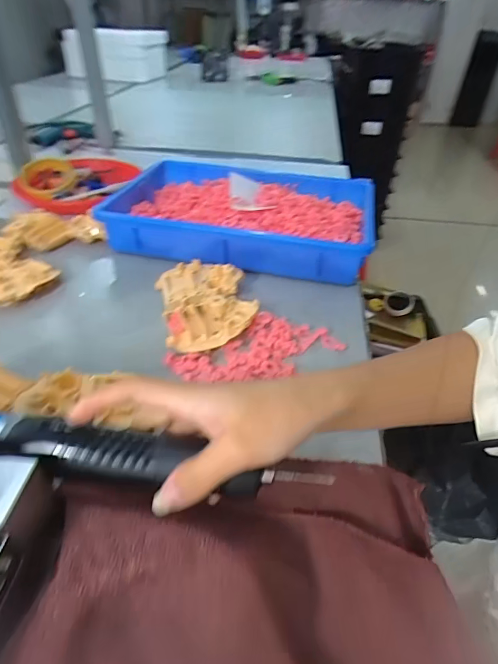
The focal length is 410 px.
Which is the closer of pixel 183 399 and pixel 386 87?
pixel 183 399

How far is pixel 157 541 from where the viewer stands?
8.95 inches

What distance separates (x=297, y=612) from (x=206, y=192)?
589 mm

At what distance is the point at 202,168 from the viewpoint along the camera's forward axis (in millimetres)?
714

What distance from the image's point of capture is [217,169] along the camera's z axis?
720mm

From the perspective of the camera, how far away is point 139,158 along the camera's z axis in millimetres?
1022

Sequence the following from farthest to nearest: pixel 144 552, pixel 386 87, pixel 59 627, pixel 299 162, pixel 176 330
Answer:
1. pixel 386 87
2. pixel 299 162
3. pixel 176 330
4. pixel 144 552
5. pixel 59 627

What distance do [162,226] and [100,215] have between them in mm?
90

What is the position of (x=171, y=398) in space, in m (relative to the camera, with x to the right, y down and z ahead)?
(-0.045, 0.039, 0.236)

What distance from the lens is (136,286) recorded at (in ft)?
1.727

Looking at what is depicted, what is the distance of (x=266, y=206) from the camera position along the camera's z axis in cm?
58.8

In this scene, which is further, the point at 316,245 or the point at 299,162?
the point at 299,162

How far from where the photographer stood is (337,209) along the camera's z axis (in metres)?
0.613

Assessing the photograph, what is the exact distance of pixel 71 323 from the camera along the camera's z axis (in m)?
0.464

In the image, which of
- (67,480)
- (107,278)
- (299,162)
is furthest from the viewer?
(299,162)

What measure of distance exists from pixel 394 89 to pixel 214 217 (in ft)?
6.983

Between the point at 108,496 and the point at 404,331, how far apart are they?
1175 millimetres

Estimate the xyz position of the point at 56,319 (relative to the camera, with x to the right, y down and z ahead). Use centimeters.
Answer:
(-21.9, -1.4, 46.3)

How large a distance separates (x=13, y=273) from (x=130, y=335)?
17.3cm

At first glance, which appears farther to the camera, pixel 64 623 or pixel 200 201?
pixel 200 201

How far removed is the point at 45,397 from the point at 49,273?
227 millimetres

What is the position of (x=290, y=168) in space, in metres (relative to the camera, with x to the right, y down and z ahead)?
(0.097, -0.382, 0.949)

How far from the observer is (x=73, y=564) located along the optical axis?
0.710ft
